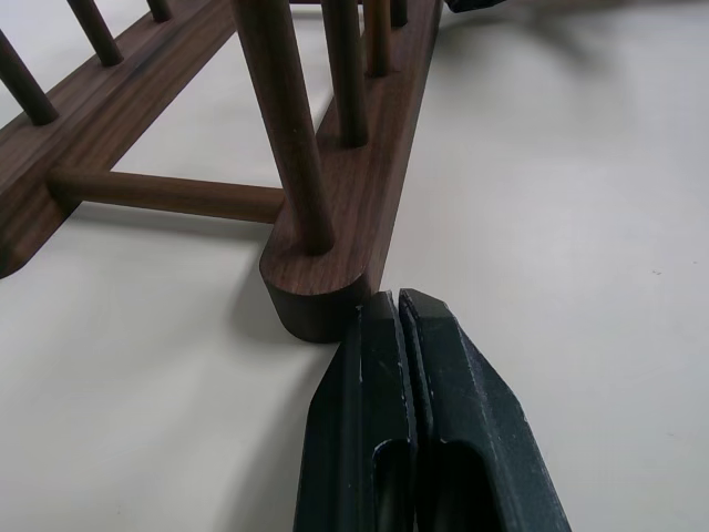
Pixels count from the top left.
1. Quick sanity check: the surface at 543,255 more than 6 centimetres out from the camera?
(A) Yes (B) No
A
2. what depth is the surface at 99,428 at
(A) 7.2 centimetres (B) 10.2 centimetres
B
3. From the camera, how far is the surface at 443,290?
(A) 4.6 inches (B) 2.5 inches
A
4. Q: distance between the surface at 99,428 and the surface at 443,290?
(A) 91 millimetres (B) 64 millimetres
A
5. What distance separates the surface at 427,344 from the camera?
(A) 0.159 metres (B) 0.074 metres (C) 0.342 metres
B
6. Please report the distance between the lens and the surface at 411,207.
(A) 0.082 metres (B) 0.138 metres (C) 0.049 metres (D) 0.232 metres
B
